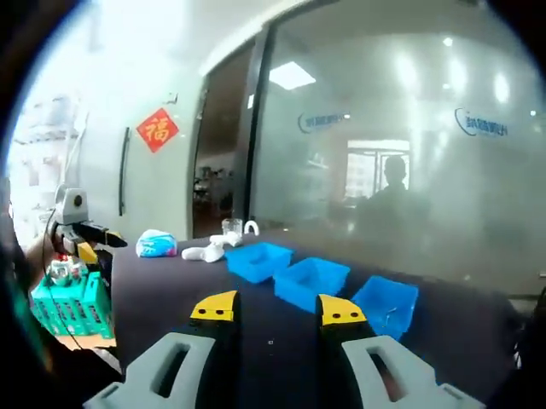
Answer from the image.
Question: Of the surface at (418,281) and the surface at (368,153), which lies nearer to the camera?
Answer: The surface at (418,281)

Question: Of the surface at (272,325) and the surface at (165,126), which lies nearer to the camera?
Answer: The surface at (272,325)

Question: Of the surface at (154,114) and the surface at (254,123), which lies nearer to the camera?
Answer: The surface at (254,123)

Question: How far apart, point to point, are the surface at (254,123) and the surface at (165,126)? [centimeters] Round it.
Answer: 106 centimeters

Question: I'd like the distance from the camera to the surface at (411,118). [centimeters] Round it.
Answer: 43 centimeters

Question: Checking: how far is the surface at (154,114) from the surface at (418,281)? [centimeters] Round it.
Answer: 208 centimeters

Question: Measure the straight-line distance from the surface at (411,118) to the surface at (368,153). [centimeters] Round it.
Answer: 21 centimeters

